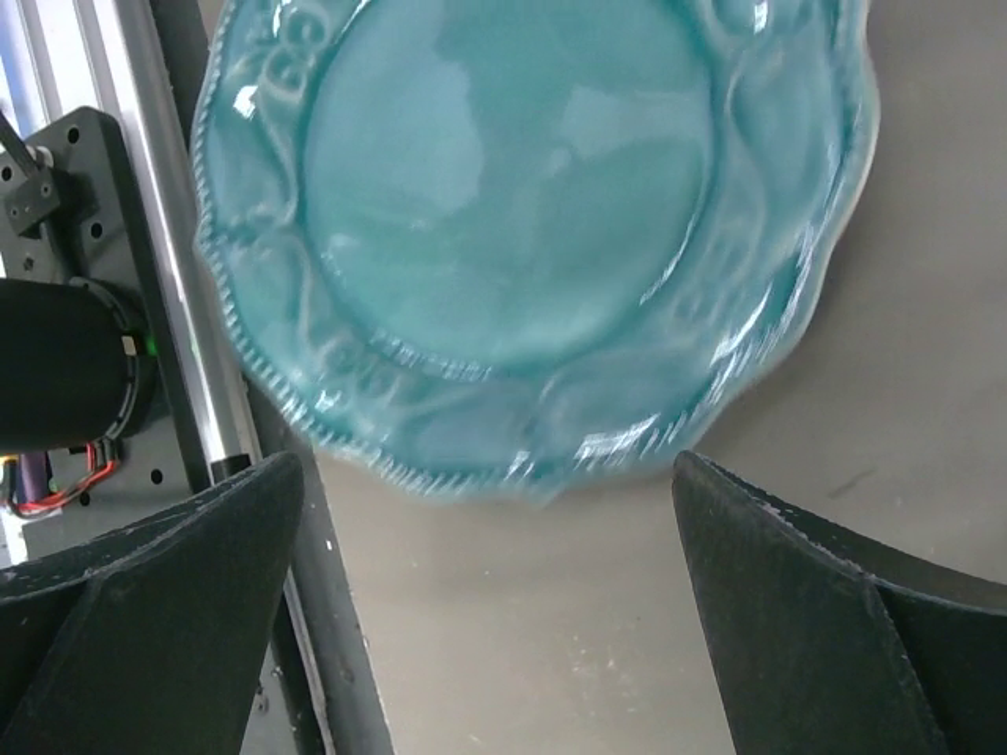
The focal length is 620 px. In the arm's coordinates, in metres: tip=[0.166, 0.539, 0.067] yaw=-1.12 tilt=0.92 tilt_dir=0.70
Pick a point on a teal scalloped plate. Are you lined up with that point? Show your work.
Teal scalloped plate: at (512, 235)
Spot straight below the gripper: (517, 455)
Gap right in the picture: about -0.007 m
Gap up in the picture: about 0.067 m
Picture right, in the arm's axes = (cos(yaw), sin(yaw)) = (cos(-1.12), sin(-1.12)) = (0.436, -0.900)
Picture up, in the arm's axes = (-sin(yaw), cos(yaw)) = (0.900, 0.436)
Move = gap right * picture right + gap up * picture up = -0.007 * (0.436, -0.900) + 0.067 * (0.900, 0.436) = (0.057, 0.036) m
New position = tip + move = (0.166, 0.539) + (0.057, 0.036) = (0.223, 0.575) m
Length of the move = sqrt(0.057^2 + 0.036^2) = 0.067 m
Lined up (within 0.02 m)? 0.067 >= 0.02, so no
